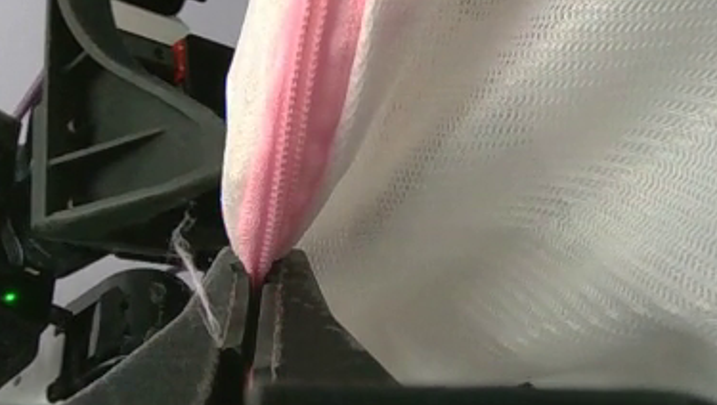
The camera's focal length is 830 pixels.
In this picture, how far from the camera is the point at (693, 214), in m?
0.129 m
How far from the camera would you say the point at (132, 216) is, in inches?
10.4 in
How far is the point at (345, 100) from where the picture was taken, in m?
0.128 m
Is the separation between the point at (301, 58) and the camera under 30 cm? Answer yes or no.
Yes
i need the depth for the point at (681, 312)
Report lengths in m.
0.131 m
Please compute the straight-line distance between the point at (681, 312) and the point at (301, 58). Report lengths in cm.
7.0 cm
